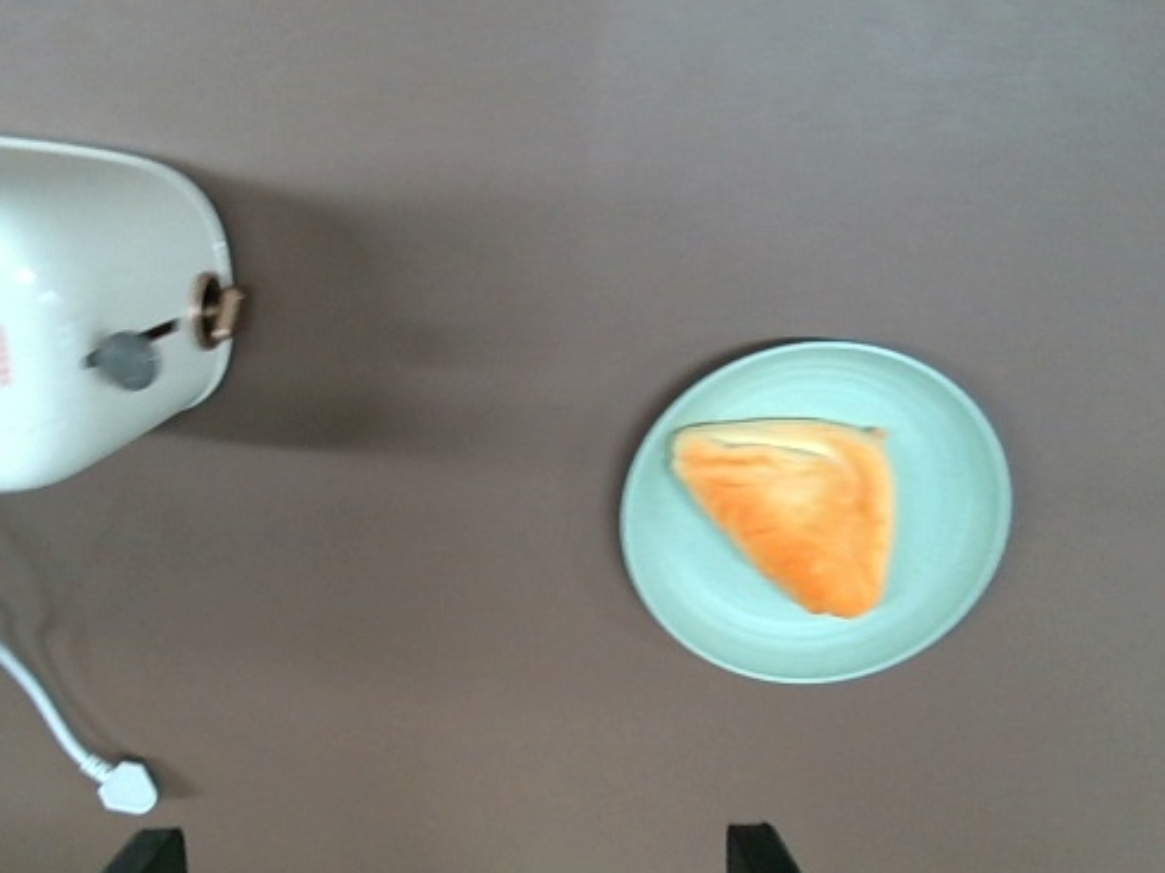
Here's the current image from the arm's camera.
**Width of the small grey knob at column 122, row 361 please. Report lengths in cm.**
2.5 centimeters.

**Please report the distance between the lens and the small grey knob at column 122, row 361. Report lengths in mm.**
365 millimeters.

